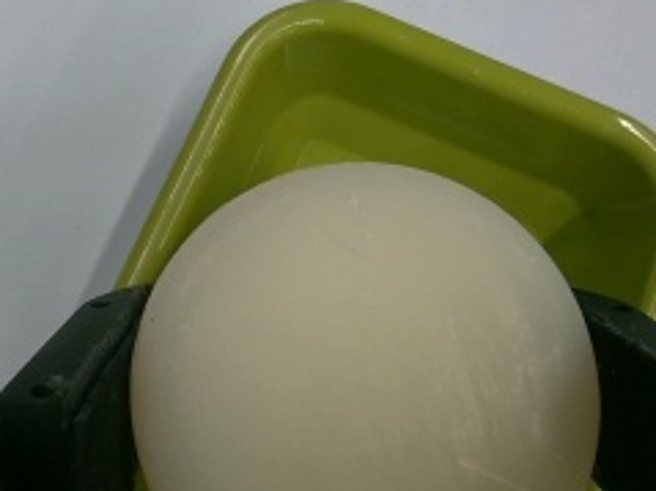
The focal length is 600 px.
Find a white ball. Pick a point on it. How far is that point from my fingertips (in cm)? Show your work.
Where the fingertips would meet: pixel (350, 327), depth ≈ 11.4 cm
White ball: pixel (366, 379), depth ≈ 7.2 cm
Ahead = object depth − fingertip depth = 7.2 − 11.4 = -4.2 cm
Right of the fingertips ≈ -0.1 cm
Down from the fingertips ≈ 0.4 cm
Straight-line distance = √(ahead² + right² + down²) = √((-4.2)² + (-0.1)² + 0.4²) = 4.2 cm
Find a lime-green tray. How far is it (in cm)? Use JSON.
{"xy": [341, 89], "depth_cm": 12.4}
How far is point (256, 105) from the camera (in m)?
0.115
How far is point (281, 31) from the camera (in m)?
0.109
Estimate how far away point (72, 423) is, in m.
0.065
